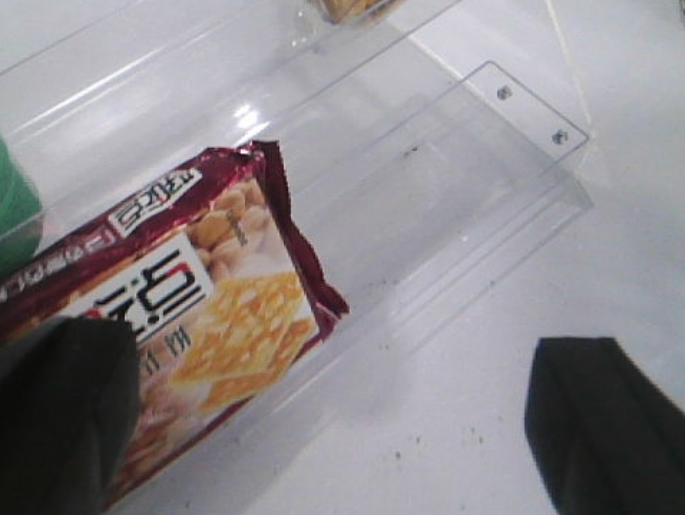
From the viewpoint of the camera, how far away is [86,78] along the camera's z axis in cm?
46.7

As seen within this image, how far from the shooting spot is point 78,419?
86 mm

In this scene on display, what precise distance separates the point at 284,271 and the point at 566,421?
0.724 ft

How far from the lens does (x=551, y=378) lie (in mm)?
102

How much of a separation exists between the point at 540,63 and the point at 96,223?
31.2cm

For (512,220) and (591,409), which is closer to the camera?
(591,409)

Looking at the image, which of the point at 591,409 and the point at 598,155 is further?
the point at 598,155

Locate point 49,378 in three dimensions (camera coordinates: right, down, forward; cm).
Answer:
(-3.8, 1.6, 9.4)

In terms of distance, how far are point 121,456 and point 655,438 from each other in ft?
0.235

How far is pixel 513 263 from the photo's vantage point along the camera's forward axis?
15.38 inches

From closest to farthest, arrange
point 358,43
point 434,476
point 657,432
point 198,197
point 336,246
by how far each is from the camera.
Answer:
point 657,432, point 198,197, point 434,476, point 336,246, point 358,43

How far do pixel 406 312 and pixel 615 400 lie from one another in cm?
28.6

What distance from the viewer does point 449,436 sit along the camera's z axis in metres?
0.348

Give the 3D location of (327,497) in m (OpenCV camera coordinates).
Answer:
(-0.007, 0.111, 0.338)

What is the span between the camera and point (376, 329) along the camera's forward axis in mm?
375

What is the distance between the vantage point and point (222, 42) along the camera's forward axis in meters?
0.478

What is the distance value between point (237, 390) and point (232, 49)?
25.1 centimetres

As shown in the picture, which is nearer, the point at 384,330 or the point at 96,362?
the point at 96,362

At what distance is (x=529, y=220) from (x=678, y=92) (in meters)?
0.139

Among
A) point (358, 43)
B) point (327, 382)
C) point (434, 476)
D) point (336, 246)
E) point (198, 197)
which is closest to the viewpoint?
point (198, 197)

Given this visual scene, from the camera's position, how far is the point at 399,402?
356mm

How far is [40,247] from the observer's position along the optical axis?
268mm

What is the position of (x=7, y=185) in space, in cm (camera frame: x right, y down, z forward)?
(-12.4, -2.7, 26.0)
